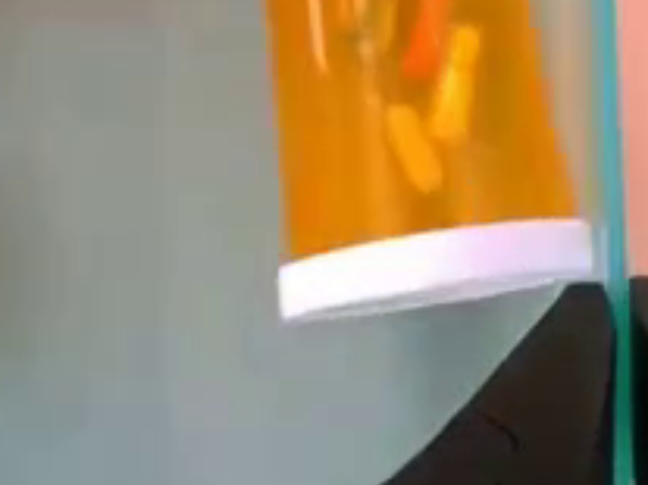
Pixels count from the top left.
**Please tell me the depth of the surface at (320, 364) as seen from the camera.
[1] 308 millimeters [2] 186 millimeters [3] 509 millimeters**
2

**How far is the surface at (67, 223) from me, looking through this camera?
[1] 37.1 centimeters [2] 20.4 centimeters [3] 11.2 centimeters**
2

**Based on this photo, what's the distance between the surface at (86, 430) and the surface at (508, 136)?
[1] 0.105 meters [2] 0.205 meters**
1

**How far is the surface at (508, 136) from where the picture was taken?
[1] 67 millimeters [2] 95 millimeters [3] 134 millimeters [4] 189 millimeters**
3

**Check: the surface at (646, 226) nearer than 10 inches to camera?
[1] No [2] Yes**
2

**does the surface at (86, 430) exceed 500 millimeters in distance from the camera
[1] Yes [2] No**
2

